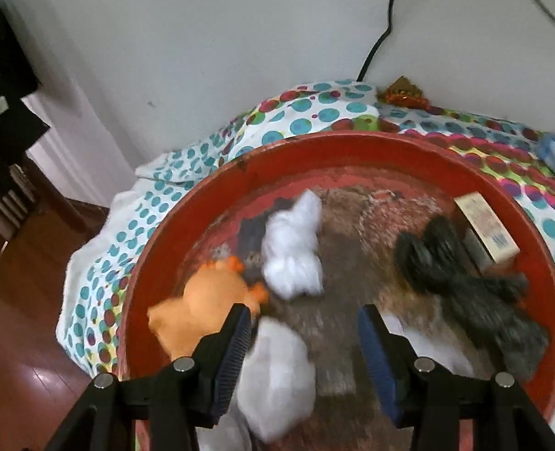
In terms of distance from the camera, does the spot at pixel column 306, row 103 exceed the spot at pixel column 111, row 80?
nope

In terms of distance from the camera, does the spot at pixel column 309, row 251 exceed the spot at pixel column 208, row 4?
nope

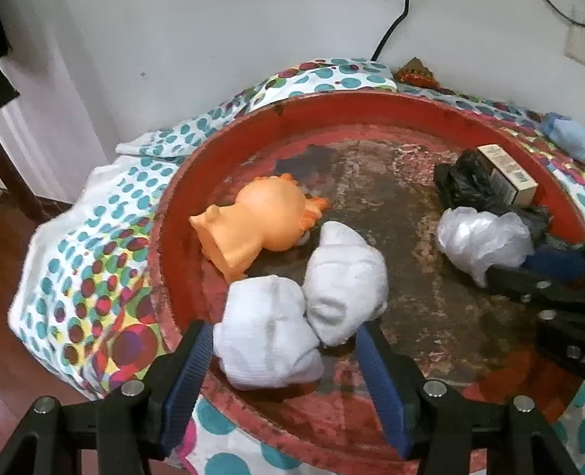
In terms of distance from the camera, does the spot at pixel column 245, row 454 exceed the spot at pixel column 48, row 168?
nope

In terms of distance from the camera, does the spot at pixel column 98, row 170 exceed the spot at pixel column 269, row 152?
yep

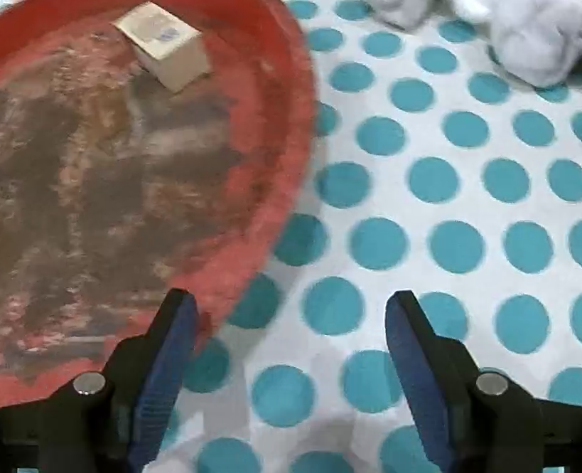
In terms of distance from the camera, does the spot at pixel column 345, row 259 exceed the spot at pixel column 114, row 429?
yep

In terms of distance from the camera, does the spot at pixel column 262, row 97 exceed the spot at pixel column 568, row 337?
yep

